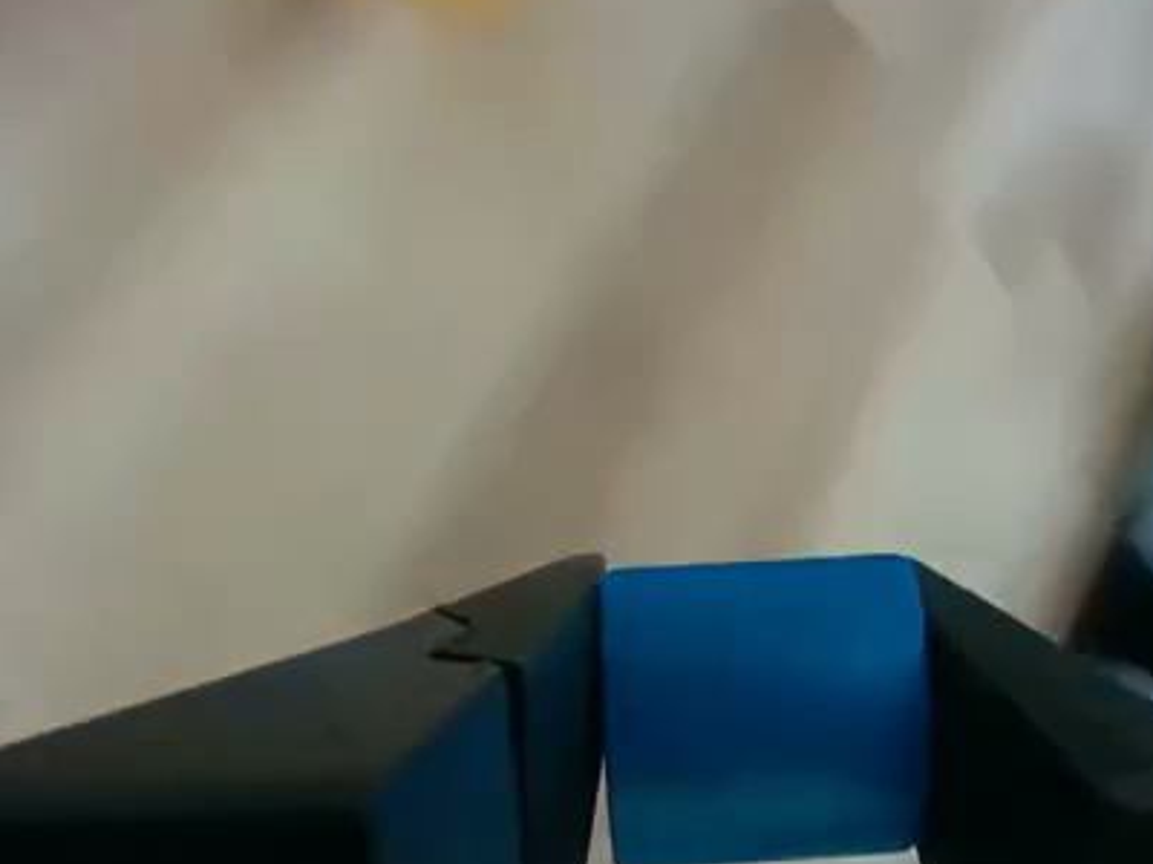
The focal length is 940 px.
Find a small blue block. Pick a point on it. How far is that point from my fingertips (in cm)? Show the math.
Where the fingertips would meet: at (738, 608), depth: about 11.0 cm
Small blue block: at (762, 709), depth: about 8.4 cm
Ahead = object depth - fingertip depth = 8.4 - 11.0 = -2.6 cm
Right of the fingertips: about 0.0 cm
Down from the fingertips: about 0.5 cm
Straight-line distance = sqrt(ahead^2 + right^2 + down^2) = sqrt((-2.6)^2 + 0.0^2 + 0.5^2) = 2.6 cm
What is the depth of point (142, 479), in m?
0.216
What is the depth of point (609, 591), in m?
0.091
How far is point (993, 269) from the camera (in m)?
0.345
